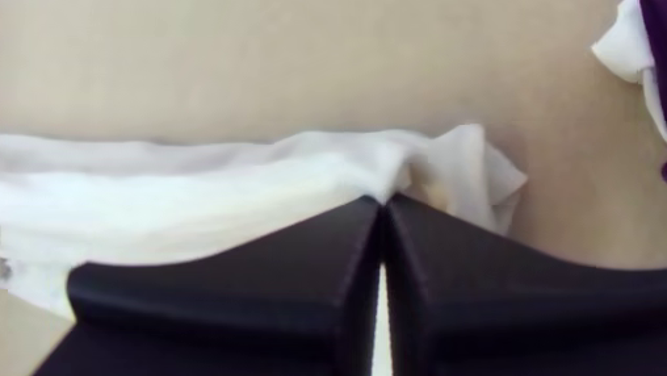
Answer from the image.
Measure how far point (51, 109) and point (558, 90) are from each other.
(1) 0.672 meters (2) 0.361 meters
2
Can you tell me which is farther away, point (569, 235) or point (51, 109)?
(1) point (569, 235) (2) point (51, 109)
2
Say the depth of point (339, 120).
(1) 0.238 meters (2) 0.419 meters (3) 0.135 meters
1
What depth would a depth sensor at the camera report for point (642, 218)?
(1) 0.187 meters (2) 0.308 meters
1
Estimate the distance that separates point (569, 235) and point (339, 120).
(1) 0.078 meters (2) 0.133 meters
2
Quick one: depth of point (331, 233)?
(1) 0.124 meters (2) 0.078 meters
2
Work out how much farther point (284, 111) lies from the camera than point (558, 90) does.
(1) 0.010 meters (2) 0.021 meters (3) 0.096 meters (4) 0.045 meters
4
